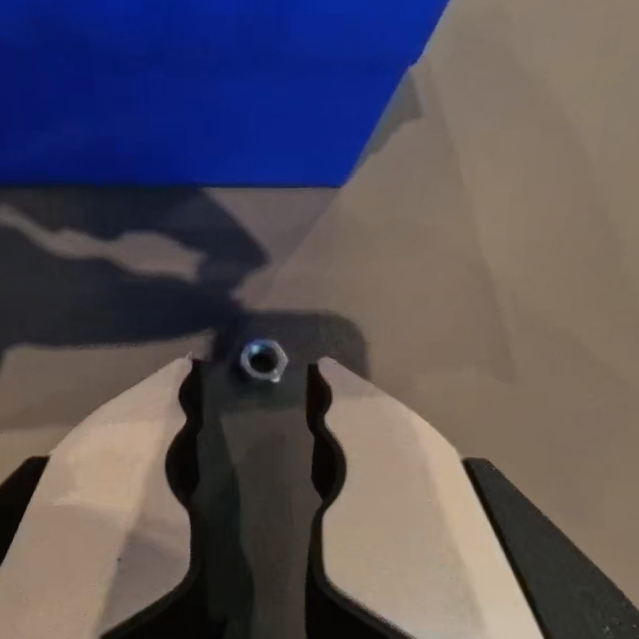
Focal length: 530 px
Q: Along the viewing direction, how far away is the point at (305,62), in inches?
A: 5.7 inches
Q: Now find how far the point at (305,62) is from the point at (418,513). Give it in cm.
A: 11.5 centimetres
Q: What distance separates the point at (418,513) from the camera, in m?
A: 0.079 metres
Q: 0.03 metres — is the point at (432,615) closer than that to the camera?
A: Nope
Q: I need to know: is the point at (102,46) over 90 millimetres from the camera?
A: Yep
